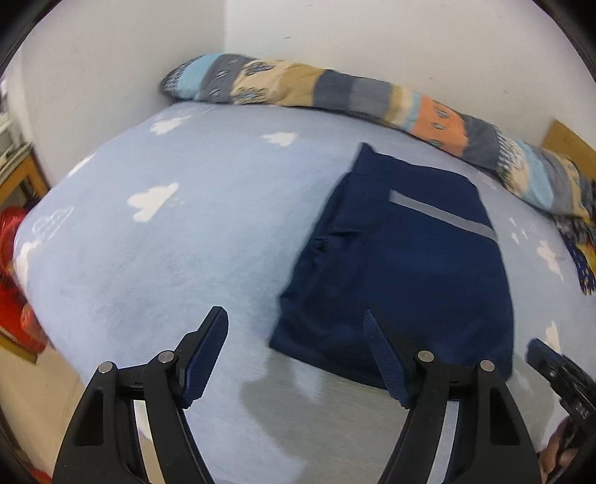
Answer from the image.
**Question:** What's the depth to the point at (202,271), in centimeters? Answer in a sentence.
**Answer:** The z-distance from the camera to the point at (202,271) is 23.2 centimeters.

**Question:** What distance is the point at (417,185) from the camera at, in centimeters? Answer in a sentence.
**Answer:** The point at (417,185) is at a depth of 28.2 centimeters.

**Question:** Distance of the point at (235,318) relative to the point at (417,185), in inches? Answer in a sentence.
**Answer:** The distance separating the point at (417,185) and the point at (235,318) is roughly 11.2 inches.

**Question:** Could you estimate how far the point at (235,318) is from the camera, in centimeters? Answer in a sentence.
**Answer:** Along the camera's viewing axis, the point at (235,318) is 20.2 centimeters out.

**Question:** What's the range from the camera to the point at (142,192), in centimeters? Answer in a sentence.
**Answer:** Along the camera's viewing axis, the point at (142,192) is 32.3 centimeters out.

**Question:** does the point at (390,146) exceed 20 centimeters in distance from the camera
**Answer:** Yep.

